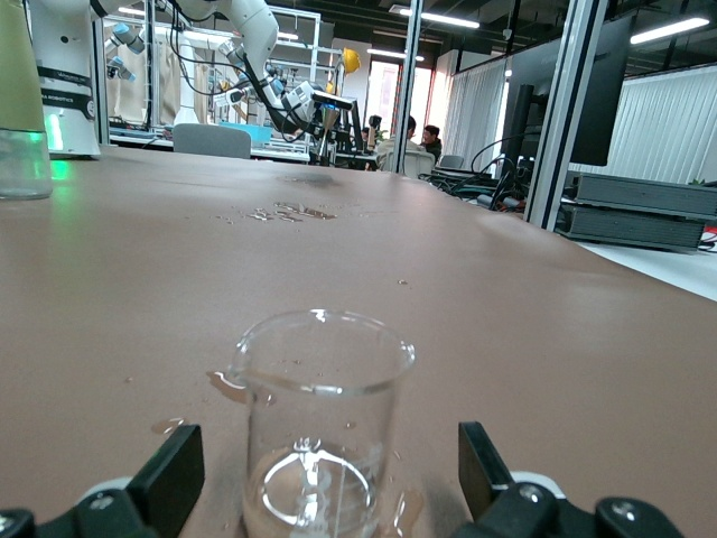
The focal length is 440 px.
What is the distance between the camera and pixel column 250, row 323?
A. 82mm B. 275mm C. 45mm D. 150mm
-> B
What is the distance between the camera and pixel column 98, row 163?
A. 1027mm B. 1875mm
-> A
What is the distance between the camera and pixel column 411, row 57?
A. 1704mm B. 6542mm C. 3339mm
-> A
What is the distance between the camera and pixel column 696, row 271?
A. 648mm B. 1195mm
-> A
